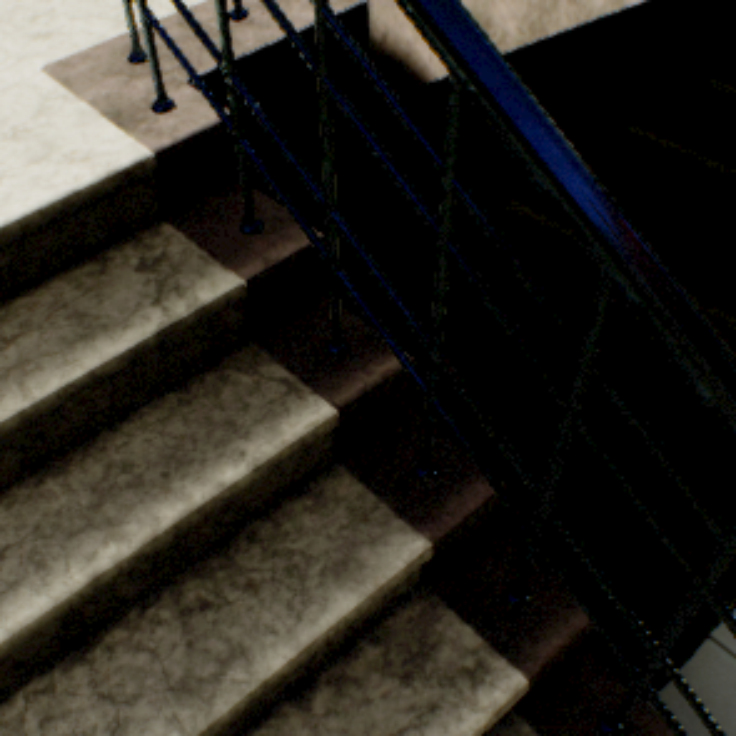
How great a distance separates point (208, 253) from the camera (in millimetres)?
1764

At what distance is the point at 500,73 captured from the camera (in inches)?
42.2

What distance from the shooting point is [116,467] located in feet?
5.15

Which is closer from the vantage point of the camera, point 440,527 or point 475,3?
point 440,527

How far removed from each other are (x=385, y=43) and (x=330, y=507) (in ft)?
4.26

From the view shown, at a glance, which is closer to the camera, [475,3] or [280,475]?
[280,475]

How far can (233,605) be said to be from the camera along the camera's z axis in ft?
5.08

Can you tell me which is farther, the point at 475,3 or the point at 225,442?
the point at 475,3

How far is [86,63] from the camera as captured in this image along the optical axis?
201 centimetres

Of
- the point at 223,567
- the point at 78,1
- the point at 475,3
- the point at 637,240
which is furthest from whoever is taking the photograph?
the point at 78,1

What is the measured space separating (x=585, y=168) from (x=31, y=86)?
1470 mm

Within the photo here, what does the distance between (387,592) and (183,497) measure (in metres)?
0.46

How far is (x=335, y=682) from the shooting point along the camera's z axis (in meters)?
1.62

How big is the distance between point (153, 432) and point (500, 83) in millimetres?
973

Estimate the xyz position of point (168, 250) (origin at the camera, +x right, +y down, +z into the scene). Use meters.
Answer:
(-0.45, -0.25, 1.77)

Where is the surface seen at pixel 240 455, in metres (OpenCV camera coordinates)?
(-0.27, 0.18, 1.59)

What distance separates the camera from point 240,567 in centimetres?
161

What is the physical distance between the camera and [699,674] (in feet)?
8.89

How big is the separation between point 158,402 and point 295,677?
25.5 inches

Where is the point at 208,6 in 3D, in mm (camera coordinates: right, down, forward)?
(-448, -971, 2219)

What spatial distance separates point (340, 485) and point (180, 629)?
0.47 metres

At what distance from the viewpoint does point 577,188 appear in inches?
41.7

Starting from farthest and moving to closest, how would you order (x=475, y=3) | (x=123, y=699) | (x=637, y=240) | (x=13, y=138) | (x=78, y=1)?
(x=78, y=1)
(x=475, y=3)
(x=13, y=138)
(x=123, y=699)
(x=637, y=240)
